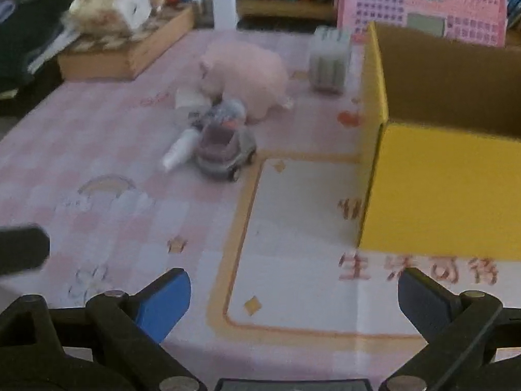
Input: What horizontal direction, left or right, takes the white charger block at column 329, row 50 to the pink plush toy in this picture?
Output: Left
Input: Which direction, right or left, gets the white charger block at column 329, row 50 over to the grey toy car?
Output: Left
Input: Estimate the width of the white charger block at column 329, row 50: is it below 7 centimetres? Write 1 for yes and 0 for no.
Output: 1
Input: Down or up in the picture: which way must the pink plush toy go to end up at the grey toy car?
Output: Down
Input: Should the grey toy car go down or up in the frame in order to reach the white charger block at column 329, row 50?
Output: Up
